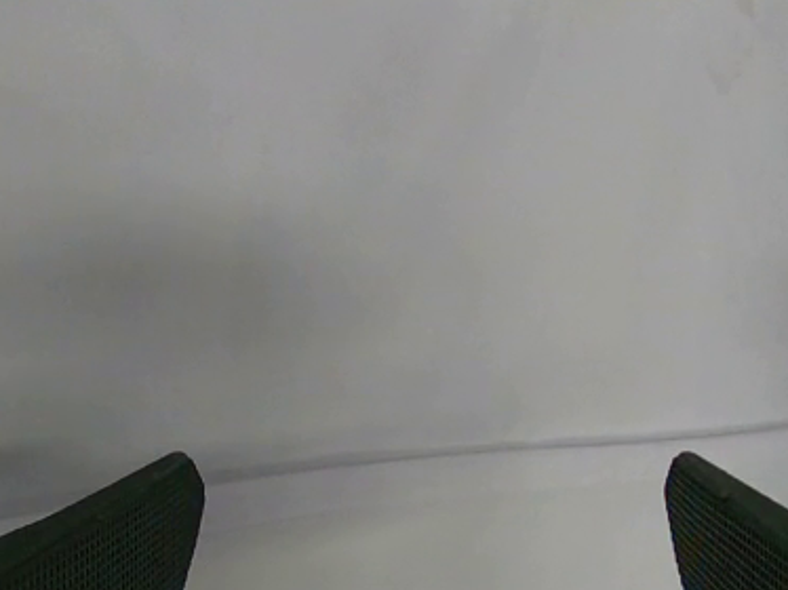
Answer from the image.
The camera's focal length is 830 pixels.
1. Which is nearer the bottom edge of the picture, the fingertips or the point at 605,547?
the point at 605,547
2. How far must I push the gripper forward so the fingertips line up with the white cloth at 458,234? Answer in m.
0.080
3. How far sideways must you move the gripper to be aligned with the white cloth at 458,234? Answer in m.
0.005 right
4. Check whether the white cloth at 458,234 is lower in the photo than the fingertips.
no
